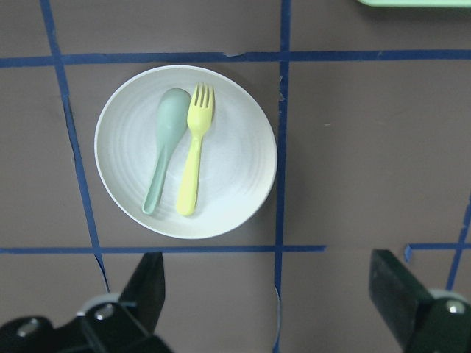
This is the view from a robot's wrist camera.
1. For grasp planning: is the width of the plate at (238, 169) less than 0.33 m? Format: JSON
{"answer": true}
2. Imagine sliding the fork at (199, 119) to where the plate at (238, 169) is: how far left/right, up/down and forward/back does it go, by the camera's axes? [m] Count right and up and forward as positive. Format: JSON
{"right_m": 0.041, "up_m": -0.052, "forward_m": 0.038}
